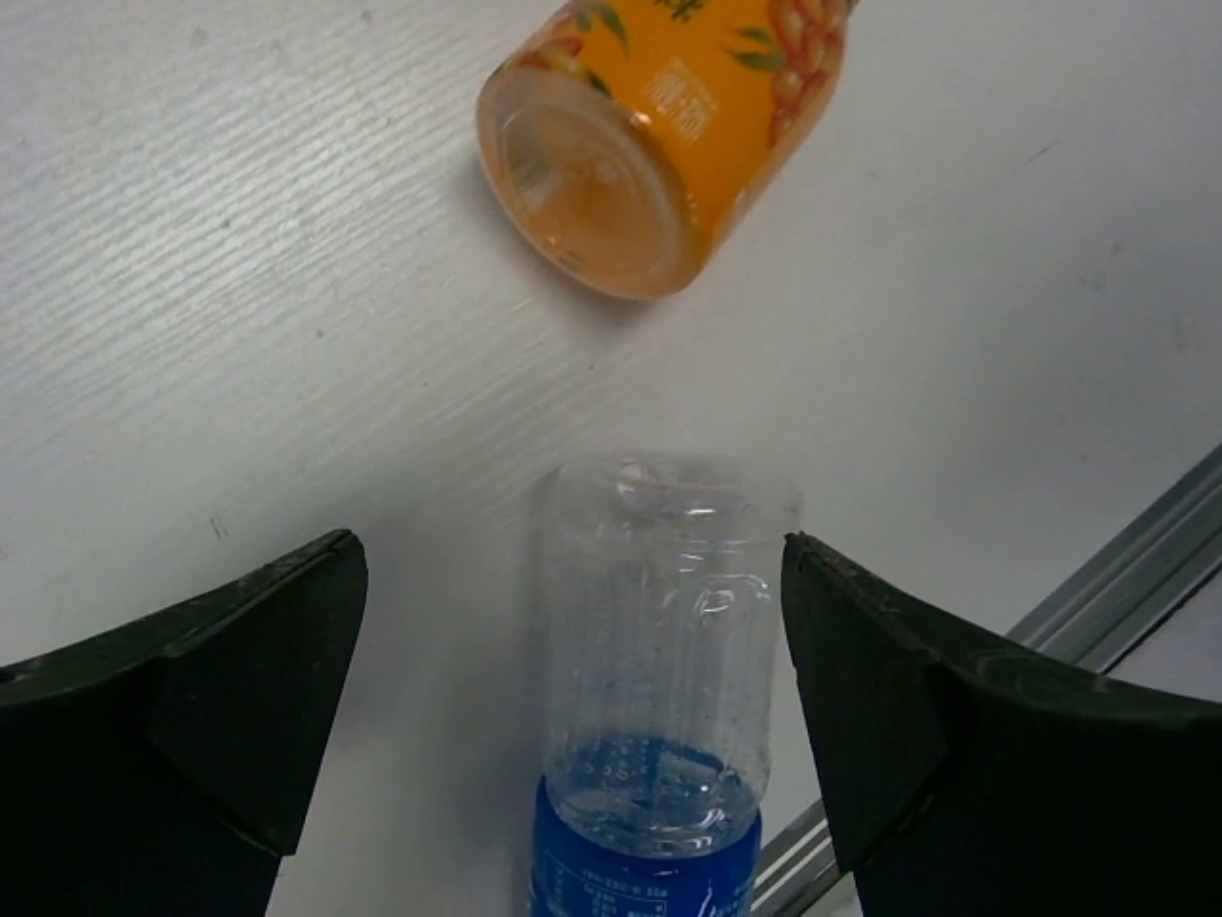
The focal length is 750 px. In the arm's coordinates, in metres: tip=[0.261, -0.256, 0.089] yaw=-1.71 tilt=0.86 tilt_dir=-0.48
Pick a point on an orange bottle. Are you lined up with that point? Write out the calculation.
Orange bottle: at (648, 134)
Spot straight below the gripper: (487, 501)
Gap right in the image ≈ 0.015 m
Gap up in the image ≈ 0.081 m
Image right, in the arm's axes = (cos(yaw), sin(yaw)) = (cos(-1.71), sin(-1.71)) = (-0.139, -0.990)
Image up, in the arm's axes = (-sin(yaw), cos(yaw)) = (0.990, -0.139)
Move = gap right × image right + gap up × image up = 0.015 × (-0.139, -0.990) + 0.081 × (0.990, -0.139) = (0.078, -0.026) m
Goal = tip + move = (0.261, -0.256) + (0.078, -0.026) = (0.339, -0.282) m
Distance to move = √(0.078² + (-0.026)²) = 0.082 m
Lined up (within 0.02 m)? 0.082 ≥ 0.02, so no
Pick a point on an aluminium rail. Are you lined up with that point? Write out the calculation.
Aluminium rail: at (1129, 554)
Spot straight below the gripper: (487, 501)
Gap right in the image ≈ 0.272 m
Gap up in the image ≈ -0.035 m
Image right, in the arm's axes = (cos(yaw), sin(yaw)) = (cos(-1.71), sin(-1.71)) = (-0.139, -0.990)
Image up, in the arm's axes = (-sin(yaw), cos(yaw)) = (0.990, -0.139)
Move = gap right × image right + gap up × image up = 0.272 × (-0.139, -0.990) + (-0.035) × (0.990, -0.139) = (-0.072, -0.264) m
Goal = tip + move = (0.261, -0.256) + (-0.072, -0.264) = (0.189, -0.520) m
Distance to move = √((-0.072)² + (-0.264)²) = 0.274 m
Lined up (within 0.02 m)? 0.274 ≥ 0.02, so no
